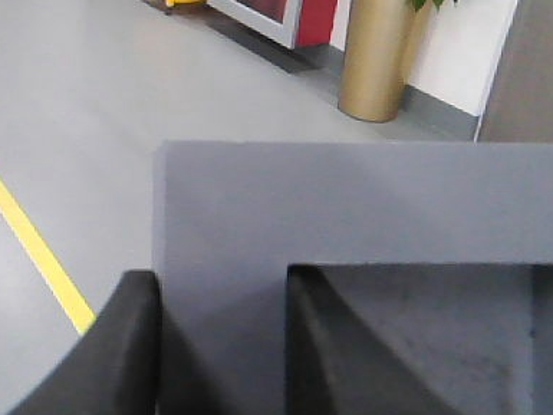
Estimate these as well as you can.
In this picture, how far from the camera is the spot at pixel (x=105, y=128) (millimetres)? Roughly 2435 millimetres.
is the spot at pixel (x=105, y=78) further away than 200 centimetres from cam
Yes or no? Yes
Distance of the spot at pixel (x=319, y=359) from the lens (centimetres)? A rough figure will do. Depth: 10 centimetres.
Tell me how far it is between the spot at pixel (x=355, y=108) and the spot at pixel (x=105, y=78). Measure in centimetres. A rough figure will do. Best guess: 102 centimetres.
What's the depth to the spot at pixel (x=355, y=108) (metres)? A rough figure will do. The spot at pixel (x=355, y=108) sits about 2.85 metres away.
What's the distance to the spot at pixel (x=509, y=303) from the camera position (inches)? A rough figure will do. The spot at pixel (x=509, y=303) sits about 6 inches away.
